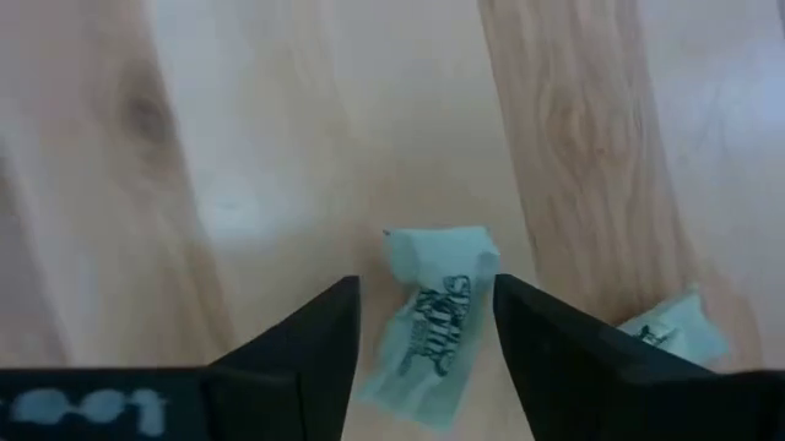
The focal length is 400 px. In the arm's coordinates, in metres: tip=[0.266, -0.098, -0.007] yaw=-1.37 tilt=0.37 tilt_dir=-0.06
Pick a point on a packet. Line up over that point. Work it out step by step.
Packet: at (428, 325)
Spot straight below the gripper: (432, 294)
Gap right in the picture: about -0.001 m
Gap up in the picture: about -0.008 m
Picture right, in the arm's axes = (cos(yaw), sin(yaw)) = (cos(-1.37), sin(-1.37)) = (0.199, -0.980)
Picture up, in the arm's axes = (-sin(yaw), cos(yaw)) = (0.980, 0.199)
Move = gap right * picture right + gap up * picture up = -0.001 * (0.199, -0.980) + (-0.008) * (0.980, 0.199) = (-0.008, -0.001) m
Target = tip + move = (0.266, -0.098) + (-0.008, -0.001) = (0.258, -0.099) m
Length of the move = sqrt((-0.008)^2 + (-0.001)^2) = 0.008 m
Lined up before the move (within 0.02 m)? 0.008 < 0.02, so yes
